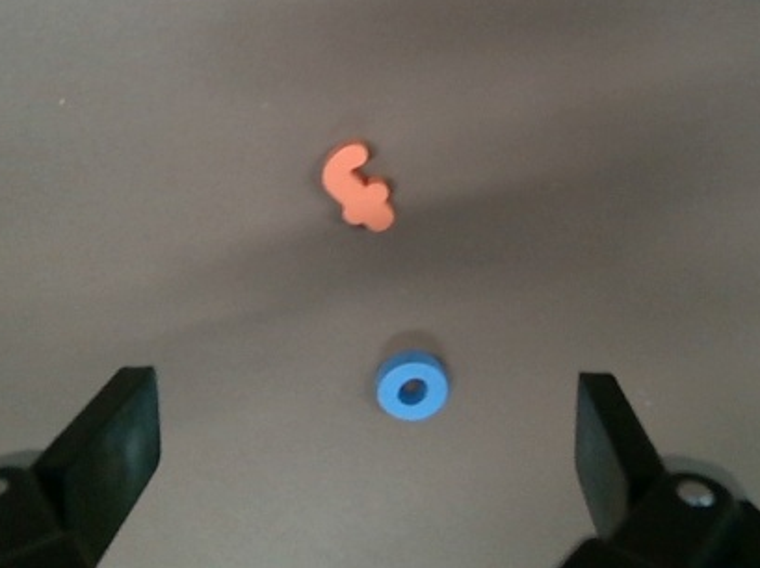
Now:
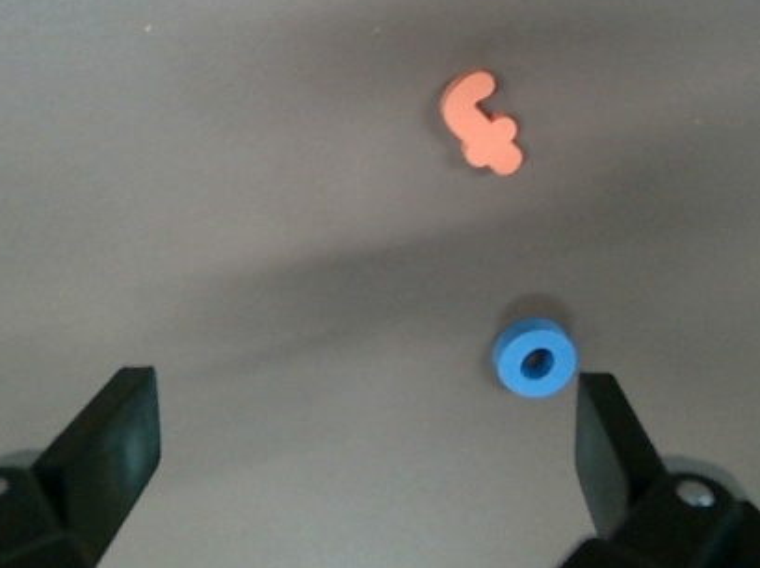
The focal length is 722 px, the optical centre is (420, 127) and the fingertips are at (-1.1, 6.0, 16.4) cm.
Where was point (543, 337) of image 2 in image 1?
[418, 369]
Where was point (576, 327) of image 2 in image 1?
[450, 359]
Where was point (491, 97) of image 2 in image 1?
[366, 164]
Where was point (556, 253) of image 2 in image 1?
[430, 295]
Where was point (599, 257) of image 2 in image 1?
[469, 299]
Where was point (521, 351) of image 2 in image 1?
[398, 380]
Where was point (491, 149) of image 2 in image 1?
[366, 210]
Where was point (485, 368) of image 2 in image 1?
[367, 393]
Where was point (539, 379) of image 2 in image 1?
[414, 405]
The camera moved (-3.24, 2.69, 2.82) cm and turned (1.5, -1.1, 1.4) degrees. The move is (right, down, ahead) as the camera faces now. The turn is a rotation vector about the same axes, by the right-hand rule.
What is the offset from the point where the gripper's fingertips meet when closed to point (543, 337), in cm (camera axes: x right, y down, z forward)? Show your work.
Match in image 1: (418, 369)
Lens distortion: small
Without the rotation = (418, 369) rotated by (-1.5, 1.1, -1.4) degrees = (438, 390)
Parallax in x = 438 − 543 = -105 px
Pixels from centre = 438 − 420 = 18 px
Depth = (focal length × move right − pixels from centre × move ahead) / parallax = (722 × (-3.24) − 18 × 2.82) / (-105) = (-2339.28 − 50.76) / (-105) = -2390.04 / (-105) = 22.8 cm
Right of the camera = (x − centre x) × depth / focal length = (543 − 420) × 22.8 / 722 = 3.9 cm
Down from the camera = (y − centre y) × depth / focal length = (337 − 127) × 22.8 / 722 = 6.6 cm
From the fingertips = (right, down, depth) − fingertips = (3.9, 6.6, 22.8) − (-1.1, 6.0, 16.4) = (5.0, 0.6, 6.4) cm
Would closing now pinch that exact spot? no
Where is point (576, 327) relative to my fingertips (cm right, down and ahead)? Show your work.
Match in image 1: (450, 359)
Lens distortion: small
Without the rotation = (450, 359) rotated by (-1.5, 1.1, -1.4) degrees = (470, 379)
Parallax in x = 470 − 576 = -106 px
Pixels from centre = 470 − 420 = 50 px
Depth = (focal length × move right − pixels from centre × move ahead) / parallax = (722 × (-3.24) − 50 × 2.82) / (-106) = (-2339.28 − 141) / (-106) = -2480.28 / (-106) = 23.4 cm
Right of the camera = (x − centre x) × depth / focal length = (576 − 420) × 23.4 / 722 = 5.1 cm
Down from the camera = (y − centre y) × depth / focal length = (327 − 127) × 23.4 / 722 = 6.5 cm
From the fingertips = (right, down, depth) − fingertips = (5.1, 6.5, 23.4) − (-1.1, 6.0, 16.4) = (6.2, 0.5, 7.0) cm
Would closing now pinch that exact spot? no
